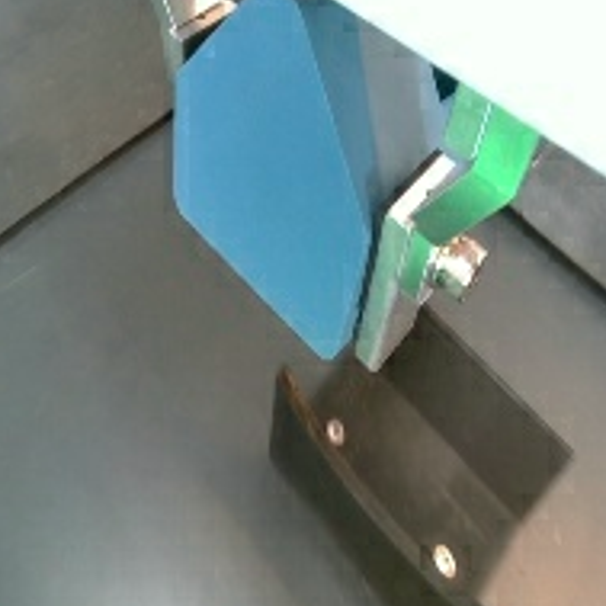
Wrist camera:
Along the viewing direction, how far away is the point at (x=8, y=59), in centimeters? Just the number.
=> 32.1
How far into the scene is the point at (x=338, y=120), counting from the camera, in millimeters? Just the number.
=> 116
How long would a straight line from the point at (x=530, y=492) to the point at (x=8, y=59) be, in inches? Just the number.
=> 14.8
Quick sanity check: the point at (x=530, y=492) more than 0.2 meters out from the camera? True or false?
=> True.
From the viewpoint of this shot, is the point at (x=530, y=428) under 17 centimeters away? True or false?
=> False.
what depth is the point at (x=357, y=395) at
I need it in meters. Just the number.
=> 0.303
